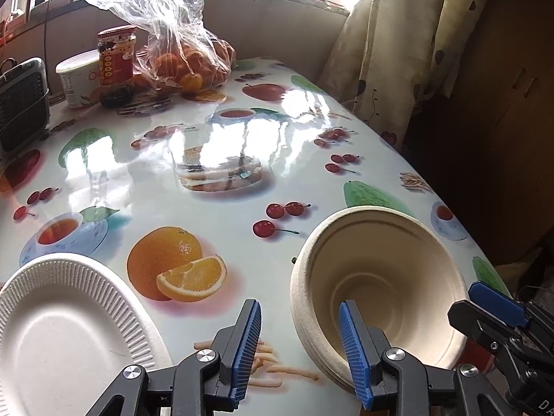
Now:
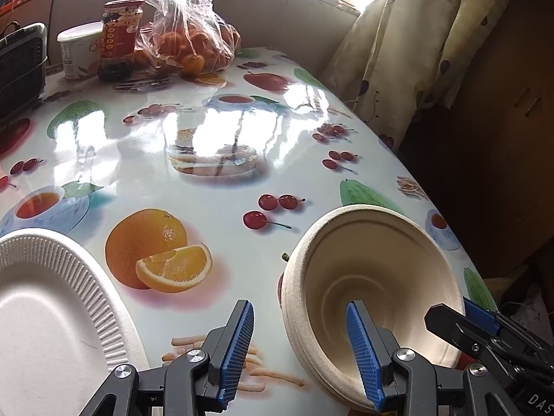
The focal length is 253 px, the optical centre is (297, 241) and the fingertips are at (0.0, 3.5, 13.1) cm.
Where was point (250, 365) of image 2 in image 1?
[266, 363]
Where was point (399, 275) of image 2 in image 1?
[403, 271]
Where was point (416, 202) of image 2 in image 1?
[420, 196]
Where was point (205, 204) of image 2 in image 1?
[215, 218]
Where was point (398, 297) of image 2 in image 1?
[404, 292]
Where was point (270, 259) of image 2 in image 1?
[280, 264]
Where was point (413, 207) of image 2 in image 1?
[417, 201]
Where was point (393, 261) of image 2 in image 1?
[396, 256]
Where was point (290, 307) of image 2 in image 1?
[296, 306]
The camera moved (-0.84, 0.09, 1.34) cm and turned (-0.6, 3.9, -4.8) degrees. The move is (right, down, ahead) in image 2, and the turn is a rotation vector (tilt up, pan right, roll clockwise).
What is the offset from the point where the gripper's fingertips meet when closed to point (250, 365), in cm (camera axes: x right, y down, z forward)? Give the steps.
In image 1: (266, 363)
Lens distortion: too large to triangulate
Depth ~ 14.6 cm
Right of the camera ~ -3.0 cm
Down from the camera ~ 7.9 cm
Offset = (right, down, depth) - fingertips = (-3.0, 7.9, 14.6) - (0.0, 3.5, 13.1) = (-3.0, 4.4, 1.5) cm
Between the fingers? no
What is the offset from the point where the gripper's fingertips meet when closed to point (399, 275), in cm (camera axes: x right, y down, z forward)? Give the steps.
In image 1: (403, 271)
Lens distortion: small
With the camera's turn undone = (403, 271) rotated by (0.6, -3.9, 4.8) degrees = (381, 275)
Disparity in x = 381 - 399 = -18 px
Pixels from centre = 381 - 297 = 84 px
Depth = (focal length * move right - pixels from centre * move ahead) / disparity = (253 * (-0.84) - 84 * 1.34) / (-18) = (-212.52 - 112.56) / (-18) = -325.08 / (-18) = 18.1 cm
Right of the camera ~ 7.8 cm
Down from the camera ~ 2.6 cm
Offset = (right, down, depth) - fingertips = (7.8, 2.6, 18.1) - (0.0, 3.5, 13.1) = (7.8, -0.9, 5.0) cm
Between the fingers? no
